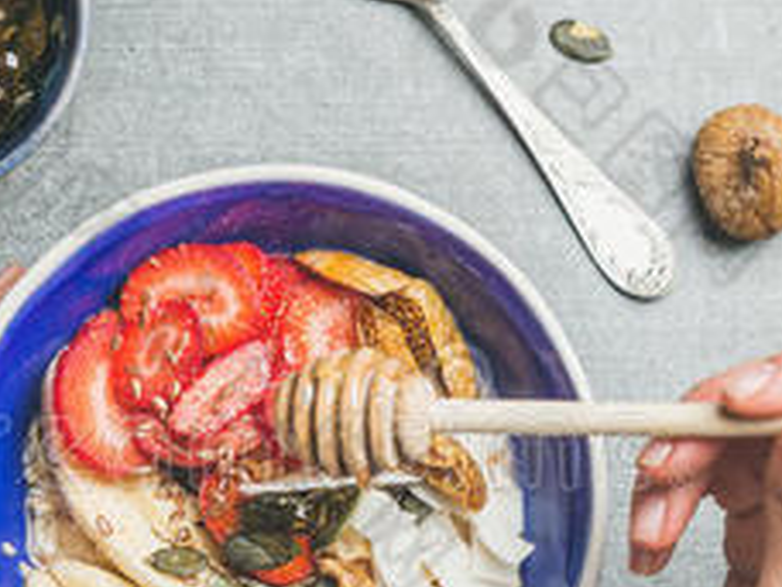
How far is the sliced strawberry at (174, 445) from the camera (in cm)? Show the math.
Endpoints: (130, 441), (230, 453)
Real span ~ 2.5 cm
Apparent span = sqrt((230 - 130)**2 + (453 - 441)**2) = 101 px
Focal length ~ 2080 px
Distance = focal length * real span / apparent span = 2080 * 2.5 / 101 = 51.5 cm
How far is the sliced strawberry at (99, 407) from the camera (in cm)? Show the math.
Endpoints: (91, 317), (124, 478)
Real span ~ 4.1 cm
Apparent span = sqrt((124 - 91)**2 + (478 - 317)**2) = 164 px
Distance = focal length * real span / apparent span = 2080 * 4.1 / 164 = 52.0 cm
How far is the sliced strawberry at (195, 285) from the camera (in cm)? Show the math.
Endpoints: (118, 298), (268, 298)
Real span ~ 3.8 cm
Apparent span = 268 - 118 = 150 px
Distance = focal length * real span / apparent span = 2080 * 3.8 / 150 = 52.7 cm
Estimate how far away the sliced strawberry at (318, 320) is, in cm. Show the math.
Endpoints: (295, 269), (295, 371)
Real span ~ 2.6 cm
Apparent span = 371 - 269 = 102 px
Distance = focal length * real span / apparent span = 2080 * 2.6 / 102 = 53.0 cm
